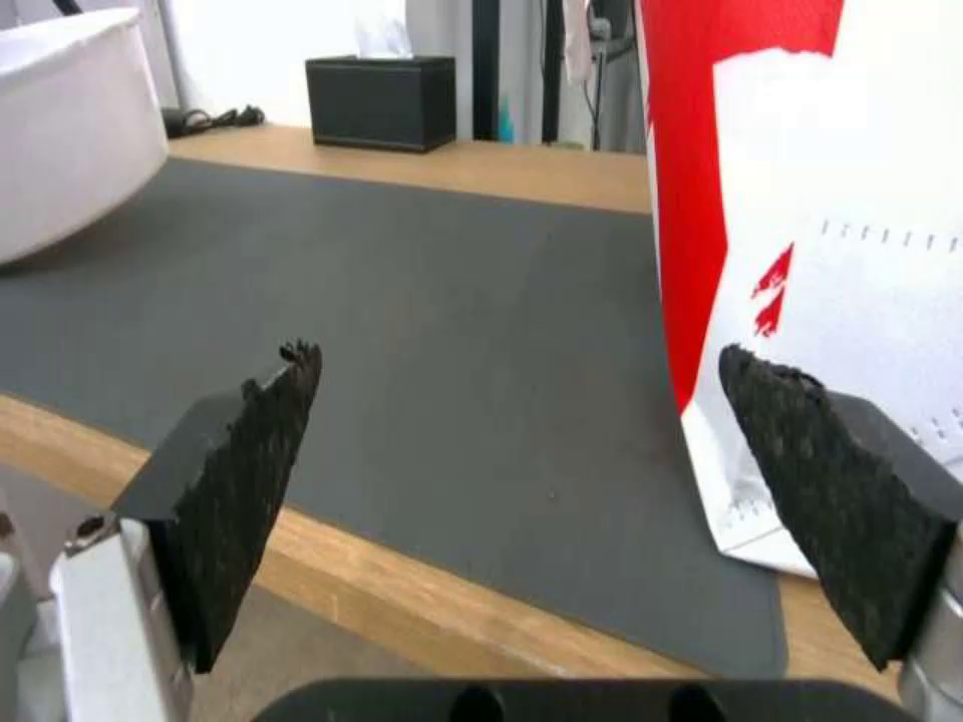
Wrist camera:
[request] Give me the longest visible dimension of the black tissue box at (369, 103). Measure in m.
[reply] Judging from the image, the black tissue box at (369, 103) is about 0.229 meters long.
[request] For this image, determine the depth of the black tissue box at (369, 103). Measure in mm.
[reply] The black tissue box at (369, 103) has a depth from the camera of 731 millimeters.
